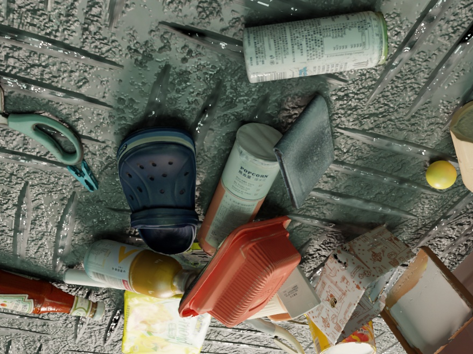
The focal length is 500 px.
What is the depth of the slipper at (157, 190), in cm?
68.1
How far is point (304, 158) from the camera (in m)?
0.616
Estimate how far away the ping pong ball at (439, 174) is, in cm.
69.7
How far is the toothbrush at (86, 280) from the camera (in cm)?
81.4
